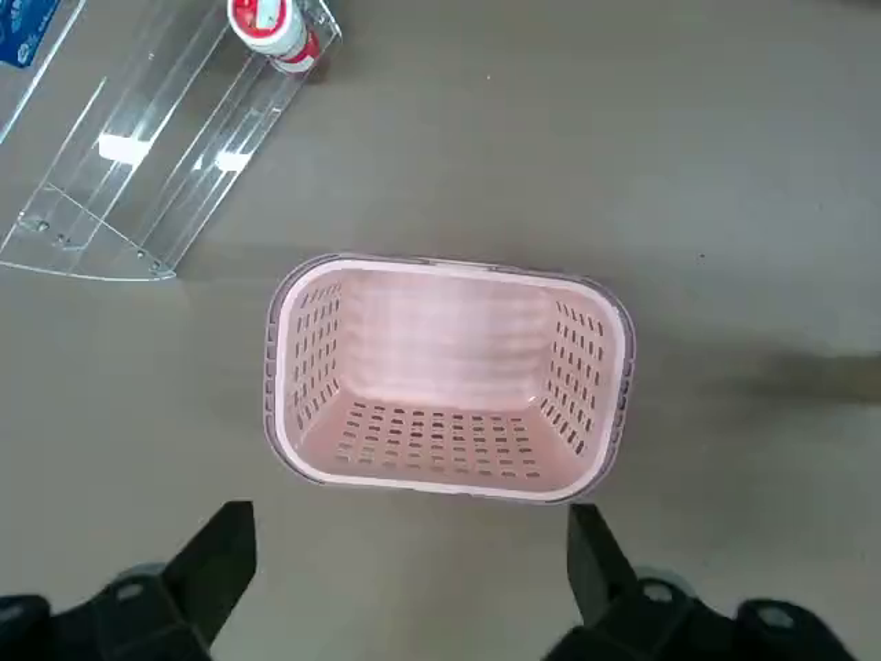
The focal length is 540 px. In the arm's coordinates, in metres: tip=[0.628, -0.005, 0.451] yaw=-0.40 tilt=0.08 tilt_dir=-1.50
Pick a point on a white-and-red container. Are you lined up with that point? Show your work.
White-and-red container: at (273, 28)
Spot straight below the gripper: (428, 306)
Offset right in the picture ≈ -0.121 m
Offset up in the picture ≈ 0.244 m
Picture right, in the arm's axes = (cos(yaw), sin(yaw)) = (cos(-0.40), sin(-0.40)) = (0.921, -0.389)
Picture up, in the arm's axes = (-sin(yaw), cos(yaw)) = (0.389, 0.921)
Move = offset right × picture right + offset up × picture up = -0.121 × (0.921, -0.389) + 0.244 × (0.389, 0.921) = (-0.017, 0.272) m
Target = tip + move = (0.628, -0.005) + (-0.017, 0.272) = (0.611, 0.267) m
Distance to move = √((-0.017)² + 0.272²) = 0.273 m
Lined up (within 0.02 m)? 0.273 ≥ 0.02, so no
